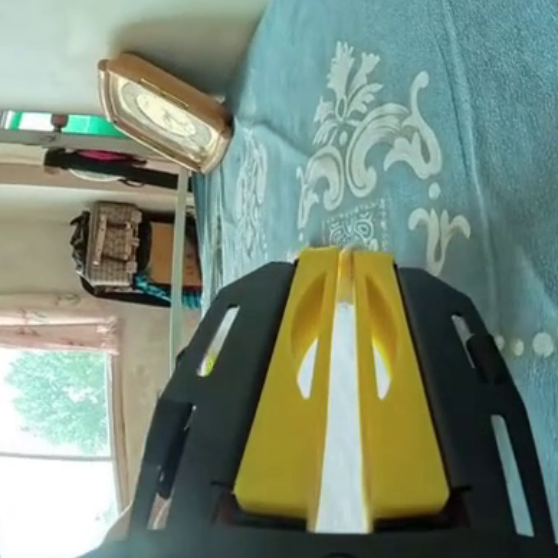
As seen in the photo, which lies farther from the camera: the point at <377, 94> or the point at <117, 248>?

point at <117, 248>

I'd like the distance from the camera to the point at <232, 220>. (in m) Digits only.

1.12

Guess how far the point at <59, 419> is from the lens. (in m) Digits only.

4.17

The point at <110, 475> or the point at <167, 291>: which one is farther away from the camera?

point at <110, 475>

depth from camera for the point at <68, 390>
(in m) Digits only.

4.18

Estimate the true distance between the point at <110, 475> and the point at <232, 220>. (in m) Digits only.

4.46

